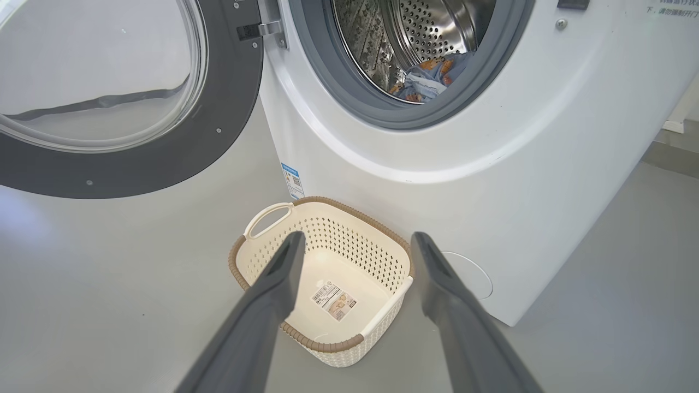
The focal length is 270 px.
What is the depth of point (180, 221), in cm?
70.7
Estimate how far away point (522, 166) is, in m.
0.272
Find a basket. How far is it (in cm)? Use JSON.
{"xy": [357, 273], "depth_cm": 54.3}
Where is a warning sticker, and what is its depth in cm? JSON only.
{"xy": [331, 298], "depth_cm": 50.5}
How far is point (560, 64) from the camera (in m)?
0.219
